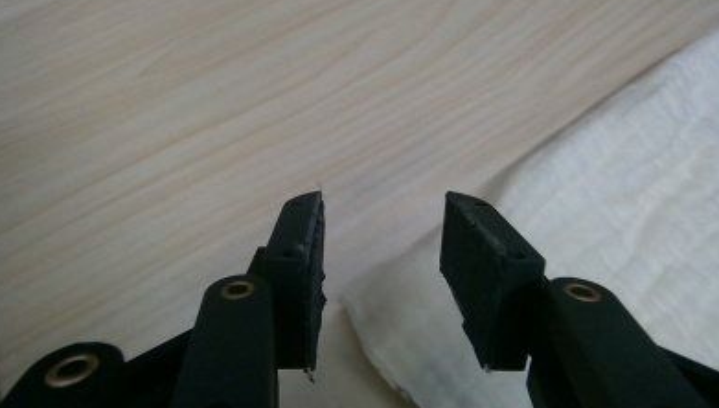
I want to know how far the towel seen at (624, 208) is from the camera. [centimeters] Looks like 15.5 centimeters.
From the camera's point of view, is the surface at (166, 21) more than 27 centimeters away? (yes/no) No
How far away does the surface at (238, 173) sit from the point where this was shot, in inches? Somewhere near 6.5 inches.
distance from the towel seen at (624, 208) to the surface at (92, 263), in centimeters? It comes to 20.4 centimeters.
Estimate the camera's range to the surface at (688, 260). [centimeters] Estimated at 14.5 centimeters.
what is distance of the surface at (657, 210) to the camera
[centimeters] The depth is 15.4 centimeters.
